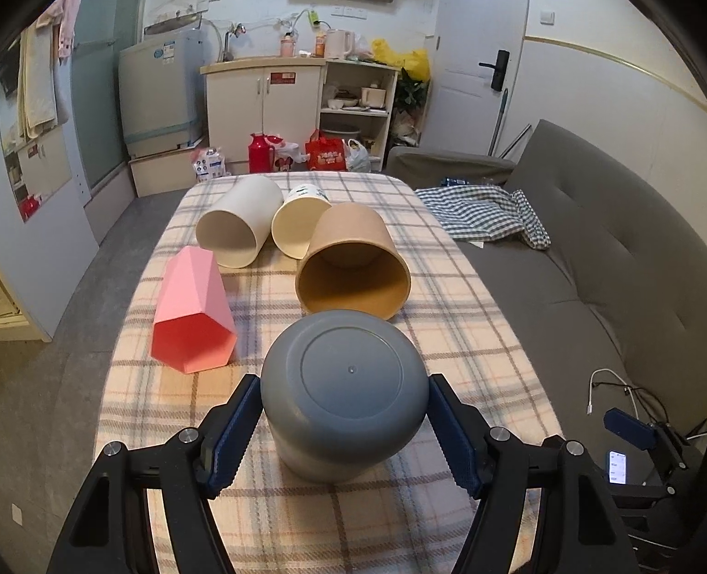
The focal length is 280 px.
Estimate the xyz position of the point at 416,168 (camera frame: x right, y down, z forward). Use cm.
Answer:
(23.3, -43.6, 95.5)

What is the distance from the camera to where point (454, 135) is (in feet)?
4.942

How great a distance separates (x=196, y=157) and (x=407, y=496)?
1849 millimetres

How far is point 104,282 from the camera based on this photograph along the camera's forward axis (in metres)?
0.877

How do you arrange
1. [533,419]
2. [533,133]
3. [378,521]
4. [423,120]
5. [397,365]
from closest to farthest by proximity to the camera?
[397,365] → [378,521] → [533,419] → [533,133] → [423,120]

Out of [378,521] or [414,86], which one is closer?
[378,521]

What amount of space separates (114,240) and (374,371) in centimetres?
164.1

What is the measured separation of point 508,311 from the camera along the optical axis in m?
0.593

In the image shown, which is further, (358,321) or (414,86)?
(414,86)

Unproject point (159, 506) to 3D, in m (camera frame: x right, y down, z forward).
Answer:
(-0.126, 0.141, 0.107)

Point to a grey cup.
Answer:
[344, 387]

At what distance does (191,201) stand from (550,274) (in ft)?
3.114

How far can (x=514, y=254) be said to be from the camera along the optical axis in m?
0.773

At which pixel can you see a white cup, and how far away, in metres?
(236, 222), 0.264 metres

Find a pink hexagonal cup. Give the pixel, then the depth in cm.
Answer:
(193,307), 16.0 cm

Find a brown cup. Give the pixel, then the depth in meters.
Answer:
[353, 263], 0.291 meters

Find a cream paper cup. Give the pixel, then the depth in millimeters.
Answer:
(297,222), 279 millimeters

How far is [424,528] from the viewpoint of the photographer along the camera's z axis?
127 mm

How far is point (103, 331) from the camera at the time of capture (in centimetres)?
71.1

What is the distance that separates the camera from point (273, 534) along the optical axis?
0.115m

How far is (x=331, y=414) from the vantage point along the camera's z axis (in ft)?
0.288

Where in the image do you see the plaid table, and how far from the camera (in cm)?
(468,341), 24.9 cm

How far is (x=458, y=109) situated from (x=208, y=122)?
153.2cm
